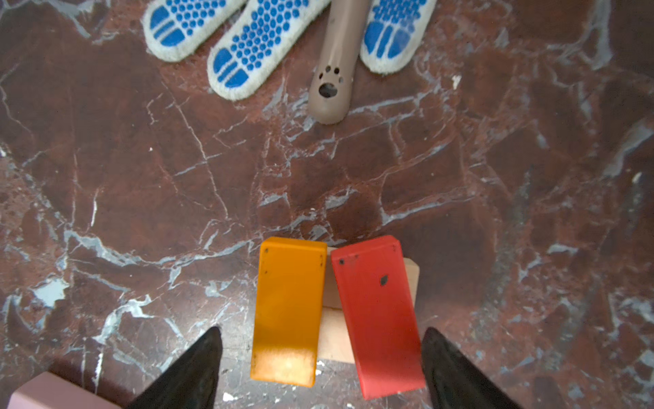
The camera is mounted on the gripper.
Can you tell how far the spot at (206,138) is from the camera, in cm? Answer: I'd estimate 12.6 centimetres.
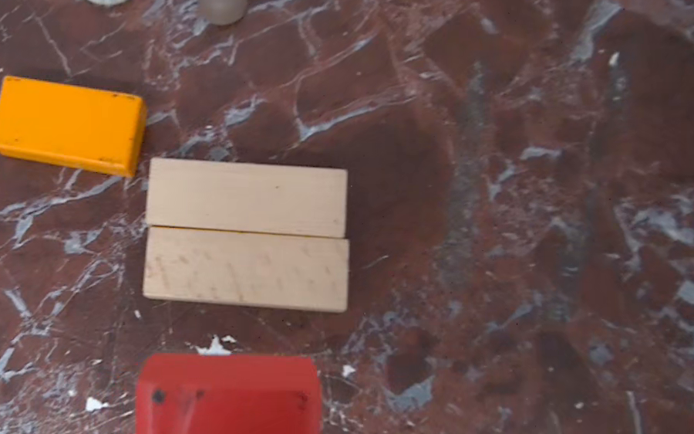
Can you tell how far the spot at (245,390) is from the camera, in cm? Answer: I'd estimate 8.1 centimetres.
